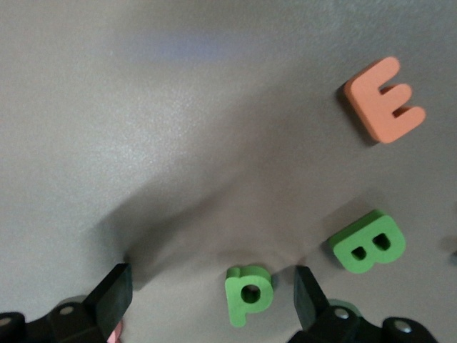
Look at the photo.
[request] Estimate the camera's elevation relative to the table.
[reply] roughly 12.6 centimeters
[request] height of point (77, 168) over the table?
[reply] roughly 0.0 centimeters
